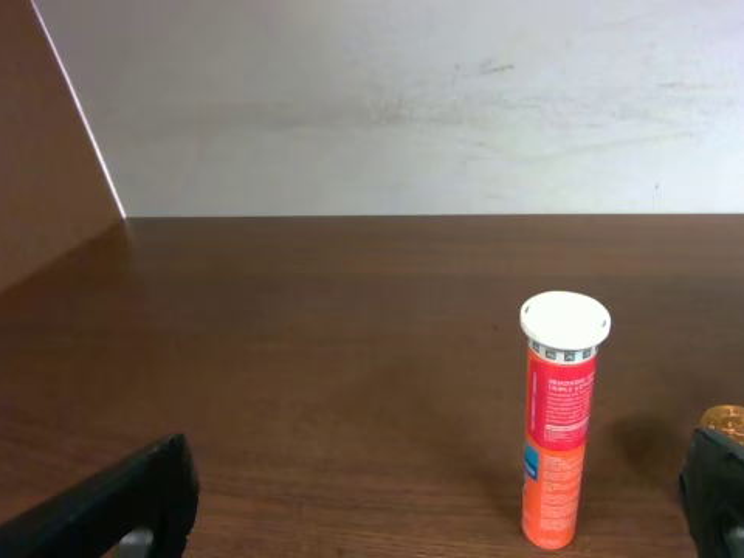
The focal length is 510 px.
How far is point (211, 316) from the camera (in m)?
0.469
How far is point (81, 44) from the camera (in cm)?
59.6
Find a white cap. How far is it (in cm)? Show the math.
Position in the image: (563, 318)
Edges: (521, 320), (609, 320)
Apparent size = 609 − 521 = 88 px
Actual size ≈ 3.2 cm
Depth = focal length × actual size ÷ apparent size = 510 × 3.2 ÷ 88 = 18.5 cm
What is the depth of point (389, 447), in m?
0.319
